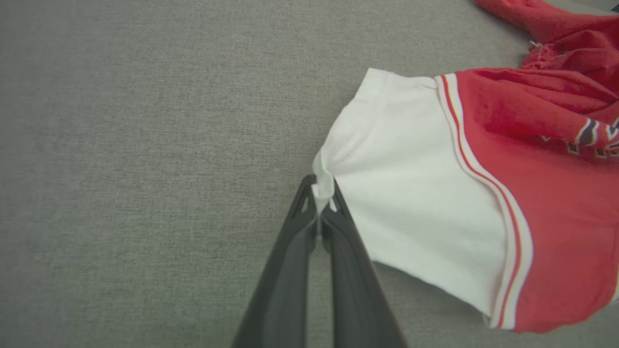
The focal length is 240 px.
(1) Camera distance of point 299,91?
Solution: 16.8 centimetres
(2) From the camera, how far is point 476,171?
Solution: 15.7 centimetres
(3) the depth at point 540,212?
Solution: 14.6 centimetres
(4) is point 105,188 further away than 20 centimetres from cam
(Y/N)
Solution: N
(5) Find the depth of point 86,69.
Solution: 15.7 centimetres
